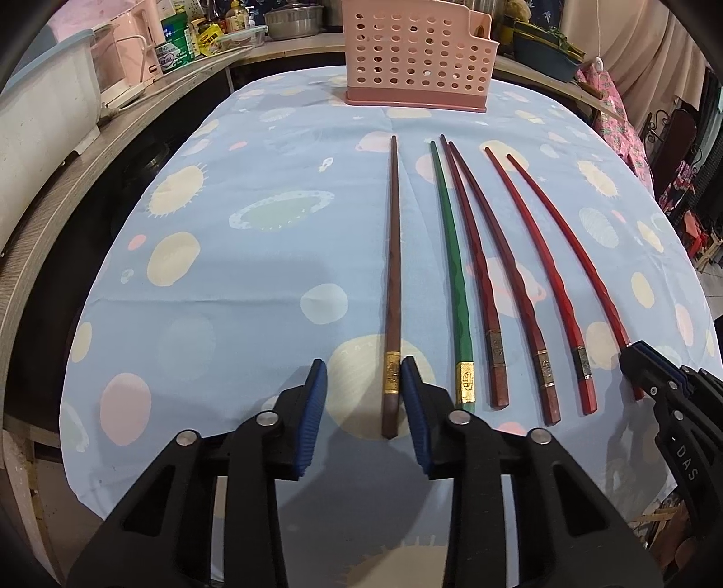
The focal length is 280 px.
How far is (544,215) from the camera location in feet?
0.589

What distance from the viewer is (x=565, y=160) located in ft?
0.749

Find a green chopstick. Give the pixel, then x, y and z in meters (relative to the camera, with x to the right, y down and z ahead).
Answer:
(452, 253), at (0.053, -0.024, 0.157)

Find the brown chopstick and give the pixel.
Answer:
(392, 271)

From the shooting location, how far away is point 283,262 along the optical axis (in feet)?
0.517

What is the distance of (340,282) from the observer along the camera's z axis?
150 mm

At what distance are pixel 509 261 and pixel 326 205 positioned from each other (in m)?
0.125

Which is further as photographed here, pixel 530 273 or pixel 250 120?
pixel 250 120

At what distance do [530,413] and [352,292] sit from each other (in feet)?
0.371

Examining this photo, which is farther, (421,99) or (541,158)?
(421,99)

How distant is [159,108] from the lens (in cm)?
22.7

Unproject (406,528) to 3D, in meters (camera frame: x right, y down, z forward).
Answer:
(0.019, 0.101, 0.087)

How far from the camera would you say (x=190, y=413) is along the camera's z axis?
111 mm

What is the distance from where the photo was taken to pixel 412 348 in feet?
0.429

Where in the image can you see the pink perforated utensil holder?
(416, 54)

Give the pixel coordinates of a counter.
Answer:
[135, 121]

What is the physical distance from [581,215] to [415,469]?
240 mm

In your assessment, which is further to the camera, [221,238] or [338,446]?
[221,238]

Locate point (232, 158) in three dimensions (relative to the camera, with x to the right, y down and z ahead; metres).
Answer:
(-0.124, -0.129, 0.222)

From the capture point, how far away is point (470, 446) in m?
0.063

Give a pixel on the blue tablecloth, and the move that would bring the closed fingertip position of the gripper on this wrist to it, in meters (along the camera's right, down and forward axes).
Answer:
(225, 281), offset (-0.081, -0.042, 0.021)

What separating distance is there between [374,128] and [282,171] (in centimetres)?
10.6
